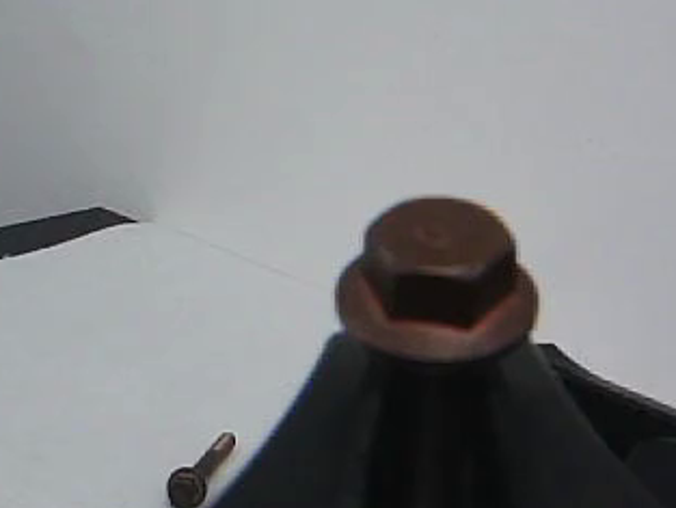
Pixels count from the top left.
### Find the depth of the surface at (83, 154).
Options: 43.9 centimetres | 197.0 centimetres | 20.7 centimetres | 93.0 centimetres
93.0 centimetres

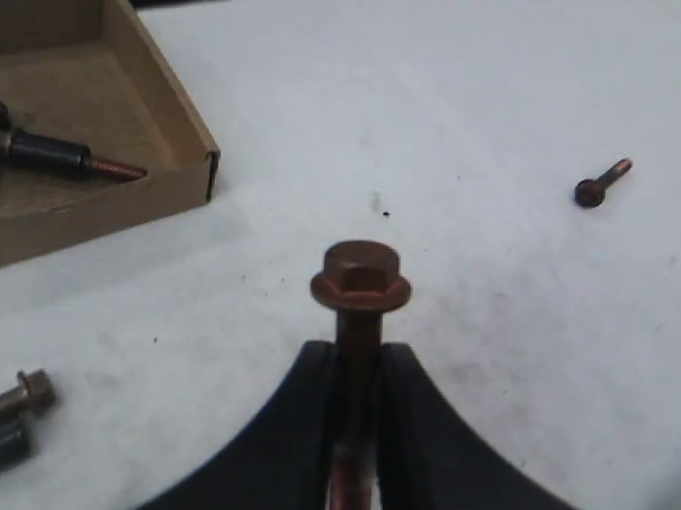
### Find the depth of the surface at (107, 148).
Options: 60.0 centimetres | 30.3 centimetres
30.3 centimetres

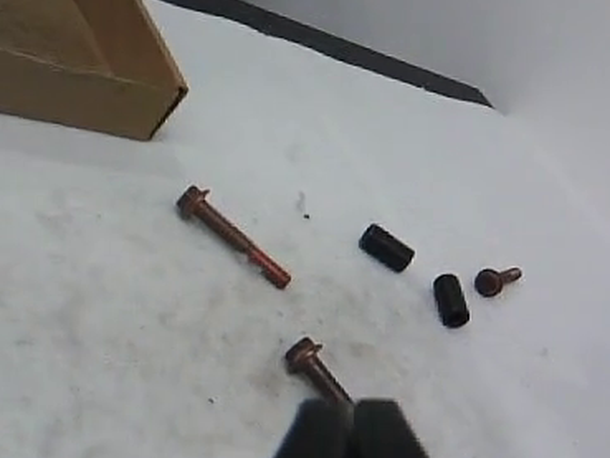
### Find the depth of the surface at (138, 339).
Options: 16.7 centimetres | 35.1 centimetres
35.1 centimetres

